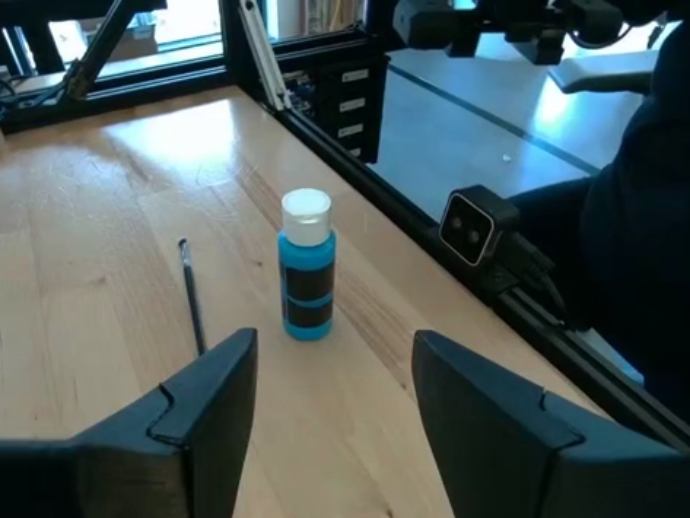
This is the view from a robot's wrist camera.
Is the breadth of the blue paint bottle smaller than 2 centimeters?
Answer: No.
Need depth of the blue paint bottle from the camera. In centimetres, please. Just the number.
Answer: 25.7
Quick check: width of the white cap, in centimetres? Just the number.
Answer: 2.5
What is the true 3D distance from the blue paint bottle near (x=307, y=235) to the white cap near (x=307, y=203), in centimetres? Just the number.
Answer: 1.7
